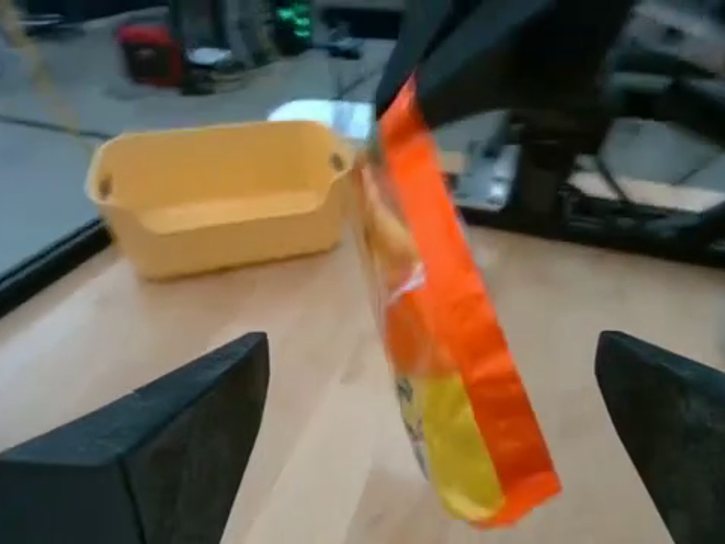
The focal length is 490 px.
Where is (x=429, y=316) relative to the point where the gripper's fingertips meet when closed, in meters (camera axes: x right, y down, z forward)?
(-0.002, -0.010, 0.001)

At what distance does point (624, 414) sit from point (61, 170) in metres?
2.95

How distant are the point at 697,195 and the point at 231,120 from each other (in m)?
3.00

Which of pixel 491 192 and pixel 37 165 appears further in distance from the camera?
pixel 37 165

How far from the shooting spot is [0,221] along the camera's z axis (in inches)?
83.51

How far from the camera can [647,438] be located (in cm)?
8.6

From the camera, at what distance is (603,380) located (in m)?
0.10

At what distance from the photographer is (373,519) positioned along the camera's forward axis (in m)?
0.24

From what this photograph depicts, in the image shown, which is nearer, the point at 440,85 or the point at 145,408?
the point at 145,408

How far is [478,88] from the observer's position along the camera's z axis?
13.8cm

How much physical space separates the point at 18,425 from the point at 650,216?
51.6cm

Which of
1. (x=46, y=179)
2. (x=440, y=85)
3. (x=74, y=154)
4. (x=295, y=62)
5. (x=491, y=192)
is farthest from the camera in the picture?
(x=295, y=62)

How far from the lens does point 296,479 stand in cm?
26.1

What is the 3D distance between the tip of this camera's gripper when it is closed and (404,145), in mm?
55

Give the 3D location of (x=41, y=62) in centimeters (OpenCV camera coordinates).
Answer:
(-265.9, -173.9, 421.5)

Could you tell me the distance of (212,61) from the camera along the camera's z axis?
3.75 meters

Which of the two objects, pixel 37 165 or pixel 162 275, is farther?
pixel 37 165

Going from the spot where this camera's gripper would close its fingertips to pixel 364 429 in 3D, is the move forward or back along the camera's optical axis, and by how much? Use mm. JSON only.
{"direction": "forward", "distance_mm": 177}

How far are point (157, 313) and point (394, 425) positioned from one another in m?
0.20

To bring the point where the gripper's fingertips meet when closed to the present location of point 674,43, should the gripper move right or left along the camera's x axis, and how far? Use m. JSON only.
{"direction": "right", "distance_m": 0.080}

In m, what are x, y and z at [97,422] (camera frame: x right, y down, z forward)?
(-0.036, 0.021, 0.069)

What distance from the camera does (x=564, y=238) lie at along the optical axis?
0.45 meters

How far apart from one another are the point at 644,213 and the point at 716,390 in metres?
0.44

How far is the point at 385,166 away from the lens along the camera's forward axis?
0.412 ft

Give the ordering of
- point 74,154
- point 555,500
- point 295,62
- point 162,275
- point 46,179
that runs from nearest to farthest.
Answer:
point 555,500 → point 162,275 → point 46,179 → point 74,154 → point 295,62

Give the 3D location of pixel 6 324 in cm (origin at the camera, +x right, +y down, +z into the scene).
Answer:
(-25.5, 3.8, 36.4)

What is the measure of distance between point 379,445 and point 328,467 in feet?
0.10
